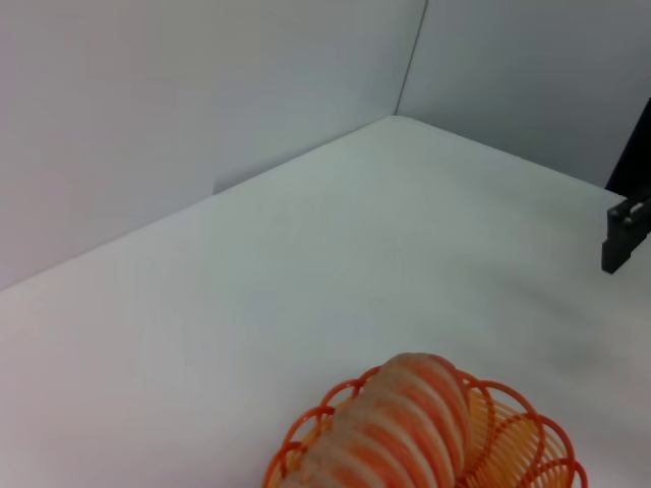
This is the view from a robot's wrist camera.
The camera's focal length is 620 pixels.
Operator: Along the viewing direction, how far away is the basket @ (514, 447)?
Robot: 13.6 inches.
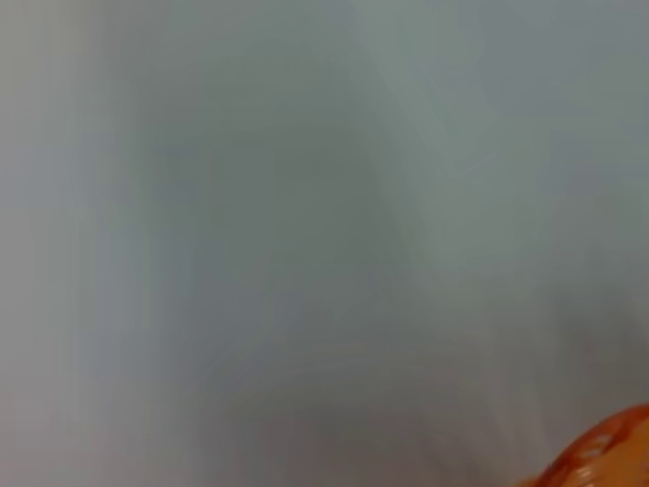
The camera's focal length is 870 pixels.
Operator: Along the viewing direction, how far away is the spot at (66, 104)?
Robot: 10.8 inches.
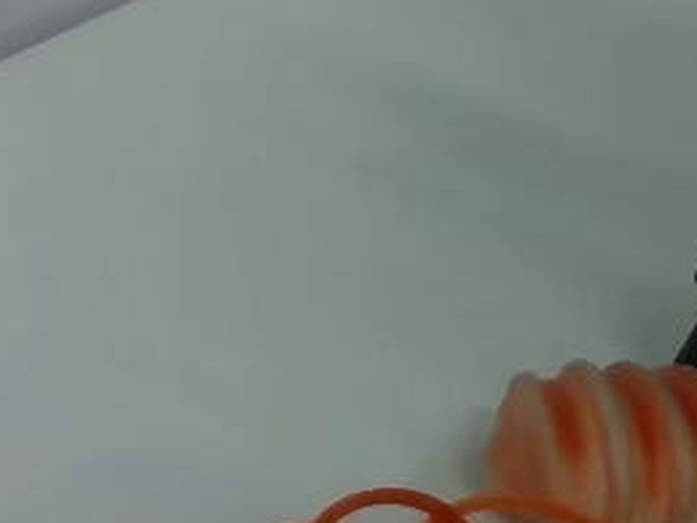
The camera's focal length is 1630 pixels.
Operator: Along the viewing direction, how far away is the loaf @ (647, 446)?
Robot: 17.1 inches.
